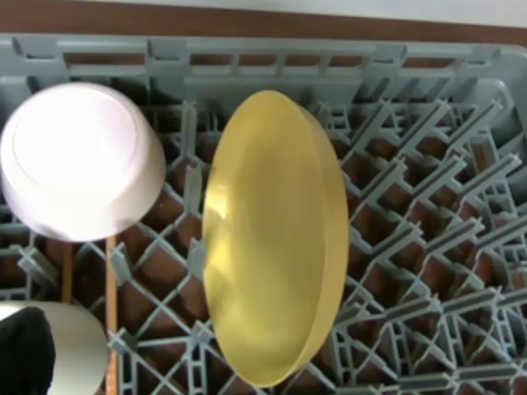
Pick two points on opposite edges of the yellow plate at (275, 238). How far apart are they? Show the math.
True size ≈ 17.2 cm
Edge pixels: (275, 92), (275, 384)
Apparent size = 384 - 92 = 292 px
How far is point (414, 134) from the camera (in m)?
0.48
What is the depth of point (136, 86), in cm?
42.7
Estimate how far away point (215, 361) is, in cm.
38.2
